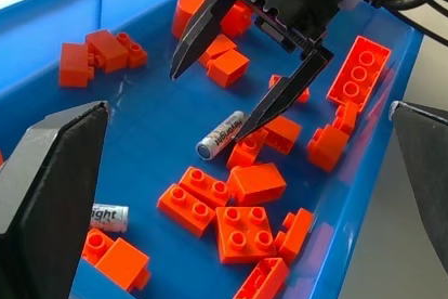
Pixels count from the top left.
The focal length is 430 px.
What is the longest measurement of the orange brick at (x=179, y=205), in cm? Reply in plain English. Lengthwise, the orange brick at (x=179, y=205) comes in at around 2.9 cm.
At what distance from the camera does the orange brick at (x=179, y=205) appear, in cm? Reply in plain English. The distance between the lens and the orange brick at (x=179, y=205) is 22.9 cm.
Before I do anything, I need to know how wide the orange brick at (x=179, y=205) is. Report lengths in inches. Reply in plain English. The width of the orange brick at (x=179, y=205) is 0.6 in.
